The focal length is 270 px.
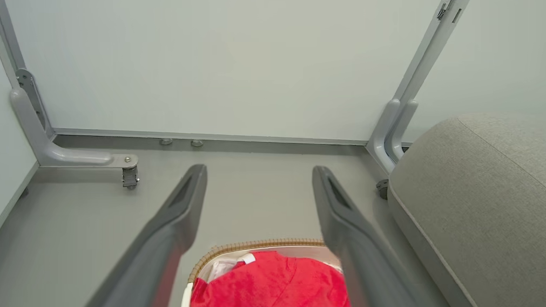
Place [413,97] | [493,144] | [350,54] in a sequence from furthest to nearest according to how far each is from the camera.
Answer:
[413,97] → [350,54] → [493,144]

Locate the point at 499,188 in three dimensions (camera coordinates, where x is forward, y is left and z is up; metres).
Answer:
(0.445, -0.370, -0.058)

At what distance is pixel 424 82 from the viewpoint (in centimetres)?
80.1

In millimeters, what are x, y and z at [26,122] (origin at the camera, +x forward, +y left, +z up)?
(465, 483, 63)

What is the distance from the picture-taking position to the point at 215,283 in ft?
1.174

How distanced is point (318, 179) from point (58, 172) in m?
0.762

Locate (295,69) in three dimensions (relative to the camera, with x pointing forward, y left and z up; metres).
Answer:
(0.678, -0.056, 0.213)

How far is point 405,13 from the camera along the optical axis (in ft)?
2.152

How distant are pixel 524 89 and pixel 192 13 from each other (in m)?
1.068

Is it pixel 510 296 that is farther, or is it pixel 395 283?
pixel 510 296

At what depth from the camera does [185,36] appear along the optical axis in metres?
0.567

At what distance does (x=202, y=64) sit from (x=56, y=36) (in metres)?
0.306

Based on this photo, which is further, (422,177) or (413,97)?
(413,97)

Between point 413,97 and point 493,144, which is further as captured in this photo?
point 413,97

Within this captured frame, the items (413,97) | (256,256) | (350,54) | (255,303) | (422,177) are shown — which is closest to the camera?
(255,303)

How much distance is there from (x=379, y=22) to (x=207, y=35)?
1.356 ft

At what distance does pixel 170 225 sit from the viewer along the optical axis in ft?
0.238

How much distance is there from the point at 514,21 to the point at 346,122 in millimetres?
517

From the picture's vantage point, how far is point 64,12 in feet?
1.574

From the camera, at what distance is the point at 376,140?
872 mm

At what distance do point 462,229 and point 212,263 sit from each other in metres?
0.444

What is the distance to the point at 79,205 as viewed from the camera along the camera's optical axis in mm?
559

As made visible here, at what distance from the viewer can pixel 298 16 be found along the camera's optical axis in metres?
0.602
